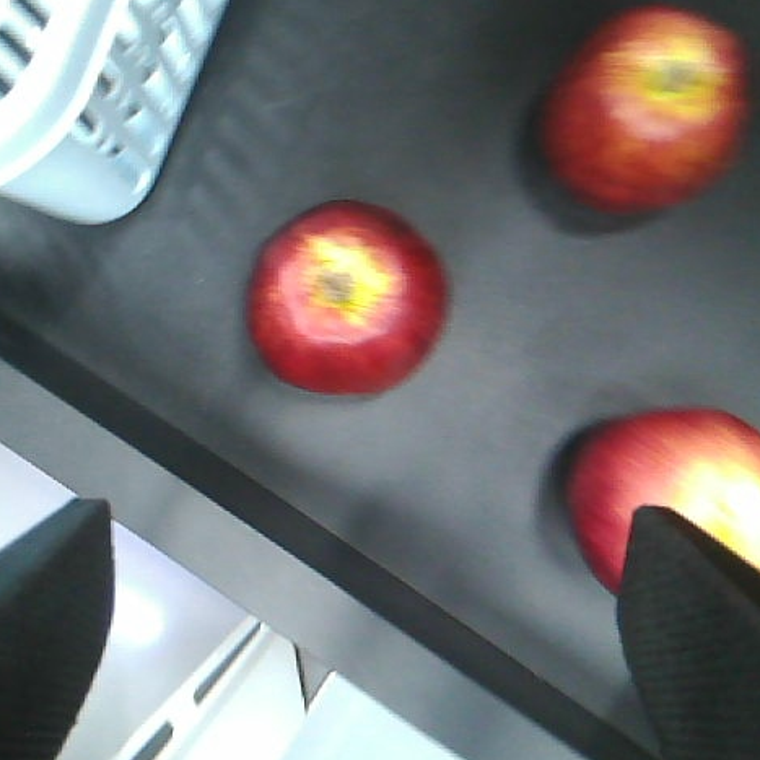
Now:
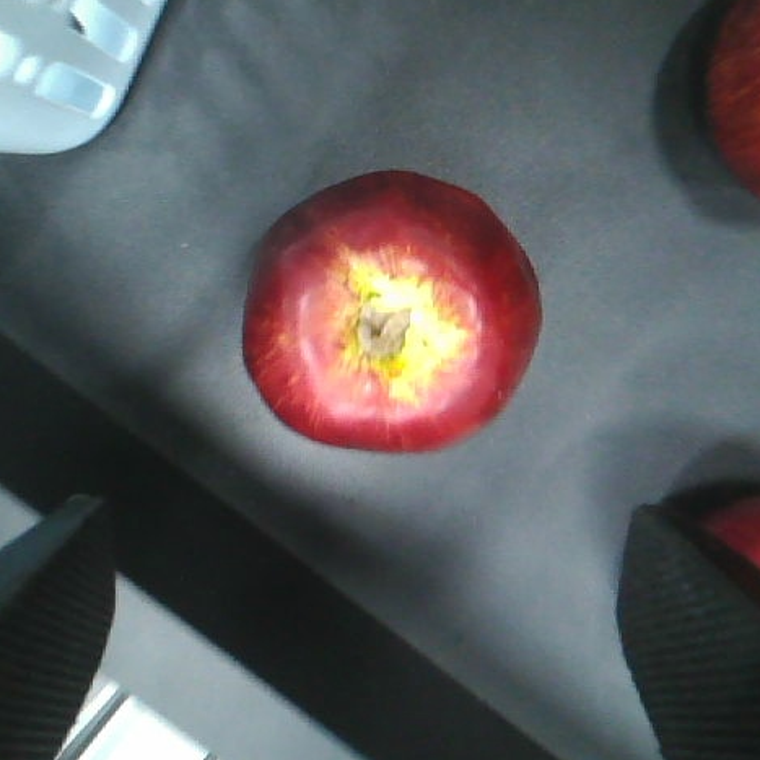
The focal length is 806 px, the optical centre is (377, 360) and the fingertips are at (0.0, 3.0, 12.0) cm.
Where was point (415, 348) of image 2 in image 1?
[360, 292]
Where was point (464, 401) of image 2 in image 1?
[397, 323]
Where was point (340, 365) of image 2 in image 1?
[312, 307]
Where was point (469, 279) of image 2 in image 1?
[392, 245]
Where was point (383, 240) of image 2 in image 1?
[334, 227]
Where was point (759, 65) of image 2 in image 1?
[556, 114]
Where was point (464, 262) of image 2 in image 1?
[388, 236]
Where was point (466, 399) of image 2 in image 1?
[398, 322]
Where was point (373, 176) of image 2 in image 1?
[326, 202]
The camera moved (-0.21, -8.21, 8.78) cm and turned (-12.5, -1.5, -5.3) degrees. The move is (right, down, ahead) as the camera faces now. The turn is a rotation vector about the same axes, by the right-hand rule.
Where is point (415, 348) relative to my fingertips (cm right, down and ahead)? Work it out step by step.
In image 1: (360, 292)
Lens distortion: small
With the camera's turn undone = (360, 292) rotated by (12.5, 1.5, 5.3) degrees = (396, 109)
Shift in y = 109 - 348 = -239 px
Pixels from centre = 109 - 360 = -251 px
Depth = (focal length · move down - pixels from centre · move ahead) / shift = (806 · (-8.21) - (-251) · 8.78) / (-239) = (-6617.26 - (-2203.78)) / (-239) = -4413.48 / (-239) = 18.5 cm
Right of the camera = (x - centre x) · depth / focal length = (415 - 377) · 18.5 / 806 = 0.9 cm
Down from the camera = (y - centre y) · depth / focal length = (348 - 360) · 18.5 / 806 = -0.3 cm
From the fingertips = (right, down, depth) - fingertips = (0.9, -0.3, 18.5) - (0.0, 3.0, 12.0) = (0.9, -3.3, 6.5) cm
Between the fingers? no
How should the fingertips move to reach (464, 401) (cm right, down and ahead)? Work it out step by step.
In image 1: (397, 323)
Lens distortion: small
With the camera's turn undone = (397, 323) rotated by (12.5, 1.5, 5.3) degrees = (431, 145)
Shift in y = 145 - 401 = -256 px
Pixels from centre = 145 - 360 = -215 px
Depth = (focal length · move down - pixels from centre · move ahead) / shift = (806 · (-8.21) - (-215) · 8.78) / (-256) = (-6617.26 - (-1887.7)) / (-256) = -4729.56 / (-256) = 18.5 cm
Right of the camera = (x - centre x) · depth / focal length = (464 - 377) · 18.5 / 806 = 2.0 cm
Down from the camera = (y - centre y) · depth / focal length = (401 - 360) · 18.5 / 806 = 0.9 cm
From the fingertips = (right, down, depth) - fingertips = (2.0, 0.9, 18.5) - (0.0, 3.0, 12.0) = (2.0, -2.1, 6.5) cm
Between the fingers? no
